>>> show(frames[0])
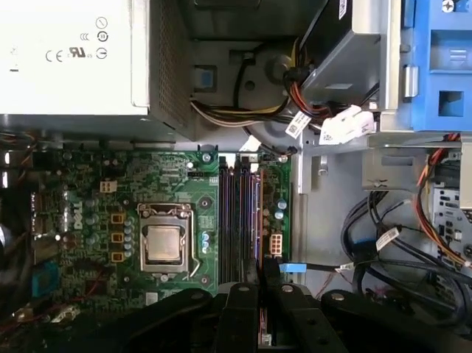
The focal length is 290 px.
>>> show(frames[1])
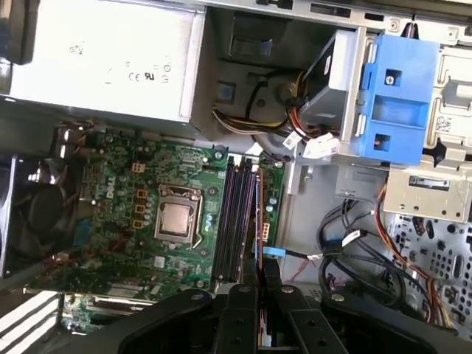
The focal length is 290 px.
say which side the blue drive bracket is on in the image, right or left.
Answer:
right
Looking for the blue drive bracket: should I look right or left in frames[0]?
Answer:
right
